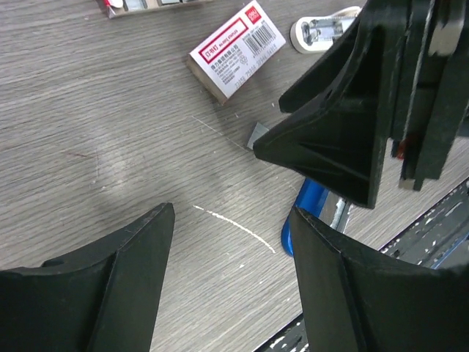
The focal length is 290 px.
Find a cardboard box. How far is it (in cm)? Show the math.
Location: (239, 47)
Edges: (218, 29), (254, 72)
Size in the image = √((254 − 218)² + (72 − 29)²) = 56 px
Real size ≈ 3.6 cm
Depth = focal length × real size / size in the image = 290 × 3.6 / 56 = 18.6 cm
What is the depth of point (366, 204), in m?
0.151
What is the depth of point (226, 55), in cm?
19.2
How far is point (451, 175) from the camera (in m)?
0.350
